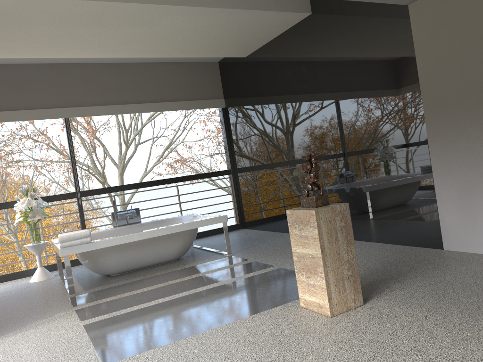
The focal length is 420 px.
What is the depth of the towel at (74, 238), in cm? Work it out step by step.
Edges: (58, 241), (90, 235)
Real span ~ 35.2 cm
Apparent span = sqrt((90 - 58)**2 + (241 - 235)**2) = 33 px
Distance from the camera = focal length * real span / apparent span = 420 * 35.2 / 33 = 448.0 cm
